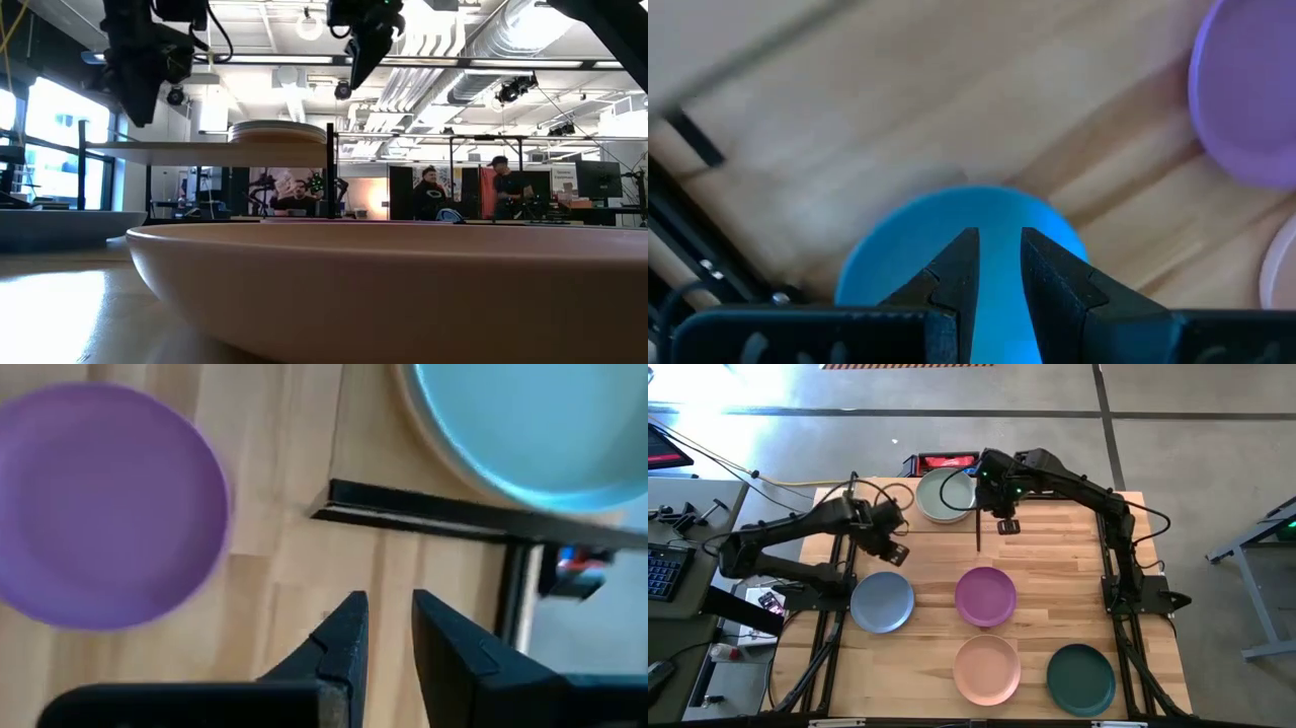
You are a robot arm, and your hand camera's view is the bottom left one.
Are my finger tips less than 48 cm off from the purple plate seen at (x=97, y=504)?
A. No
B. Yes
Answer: B
